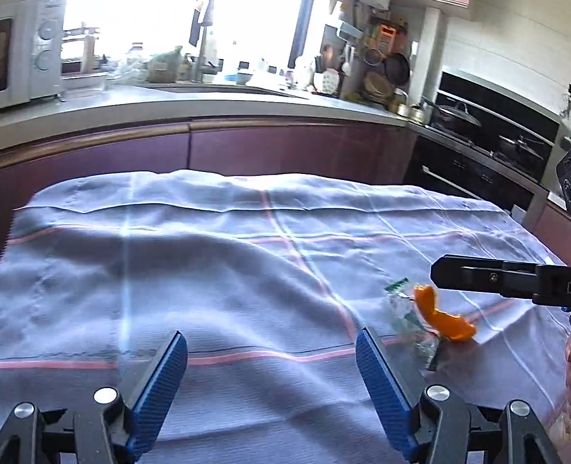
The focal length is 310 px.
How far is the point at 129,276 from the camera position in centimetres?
21.9

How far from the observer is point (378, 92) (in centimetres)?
196.0

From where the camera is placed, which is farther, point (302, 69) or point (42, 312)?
point (302, 69)

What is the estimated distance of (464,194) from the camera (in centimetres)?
149.3

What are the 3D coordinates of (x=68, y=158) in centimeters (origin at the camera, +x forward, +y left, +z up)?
(43.8, 38.6, 14.0)

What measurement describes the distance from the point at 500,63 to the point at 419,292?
2.245m

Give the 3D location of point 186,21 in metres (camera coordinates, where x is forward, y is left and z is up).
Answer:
(1.066, 0.421, 0.947)

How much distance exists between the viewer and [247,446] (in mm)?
131

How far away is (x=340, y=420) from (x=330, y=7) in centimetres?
197.8

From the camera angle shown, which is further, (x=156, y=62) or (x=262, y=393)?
(x=156, y=62)

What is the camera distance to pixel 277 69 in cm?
154.9

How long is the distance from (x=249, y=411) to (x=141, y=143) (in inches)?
21.92

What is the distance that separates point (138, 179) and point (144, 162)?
0.270 m

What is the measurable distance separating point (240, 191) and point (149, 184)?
0.111m

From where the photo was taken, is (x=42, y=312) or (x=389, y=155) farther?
(x=389, y=155)

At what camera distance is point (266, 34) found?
145.5 cm

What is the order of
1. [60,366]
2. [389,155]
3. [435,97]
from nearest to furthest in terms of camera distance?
[60,366], [389,155], [435,97]

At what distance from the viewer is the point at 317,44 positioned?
1.585 meters

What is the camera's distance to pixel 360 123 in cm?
120.8

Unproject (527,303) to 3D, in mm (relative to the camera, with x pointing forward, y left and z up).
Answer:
(310, -331, -88)

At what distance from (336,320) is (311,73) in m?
1.735

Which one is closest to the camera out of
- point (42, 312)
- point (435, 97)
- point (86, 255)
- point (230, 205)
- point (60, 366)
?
point (60, 366)

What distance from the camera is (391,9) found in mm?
1748
